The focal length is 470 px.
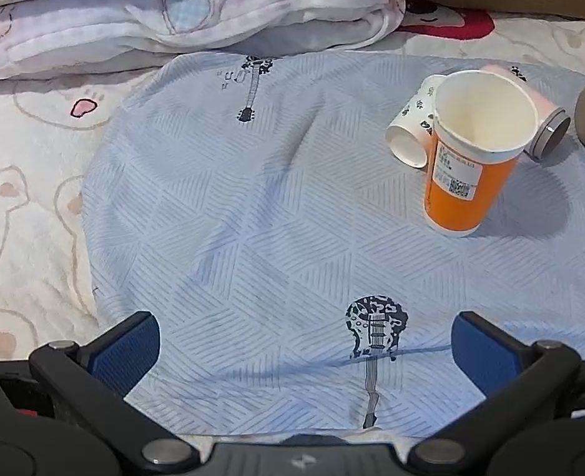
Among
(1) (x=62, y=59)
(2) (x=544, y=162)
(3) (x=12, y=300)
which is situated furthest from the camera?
(1) (x=62, y=59)

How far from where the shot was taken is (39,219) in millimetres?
470

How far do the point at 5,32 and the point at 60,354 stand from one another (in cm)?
60.4

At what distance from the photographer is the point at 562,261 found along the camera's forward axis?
38.9 centimetres

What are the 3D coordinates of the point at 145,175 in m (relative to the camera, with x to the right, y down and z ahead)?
(-0.156, -0.065, 0.473)

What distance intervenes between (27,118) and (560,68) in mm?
741

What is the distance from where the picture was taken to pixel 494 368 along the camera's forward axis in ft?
0.370

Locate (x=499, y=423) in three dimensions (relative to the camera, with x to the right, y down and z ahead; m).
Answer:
(0.034, 0.031, 0.067)

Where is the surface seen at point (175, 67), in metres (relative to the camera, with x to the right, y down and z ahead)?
(-0.149, -0.213, 0.549)

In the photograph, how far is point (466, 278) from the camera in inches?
15.33

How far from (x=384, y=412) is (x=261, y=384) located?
0.099 metres

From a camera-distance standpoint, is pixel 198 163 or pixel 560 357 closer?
pixel 560 357

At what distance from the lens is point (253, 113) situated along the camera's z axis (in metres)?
0.516

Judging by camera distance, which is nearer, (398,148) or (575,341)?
(575,341)

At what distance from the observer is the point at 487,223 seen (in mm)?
417

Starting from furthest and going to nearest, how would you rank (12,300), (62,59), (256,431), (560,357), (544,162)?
(62,59) → (544,162) → (12,300) → (256,431) → (560,357)

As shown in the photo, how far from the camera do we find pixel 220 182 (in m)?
0.462

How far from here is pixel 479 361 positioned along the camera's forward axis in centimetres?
12.2

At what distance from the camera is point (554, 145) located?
446 millimetres

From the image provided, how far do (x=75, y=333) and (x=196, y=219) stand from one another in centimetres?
15.9

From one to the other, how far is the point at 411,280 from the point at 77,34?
49.2cm

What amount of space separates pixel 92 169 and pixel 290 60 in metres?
0.273
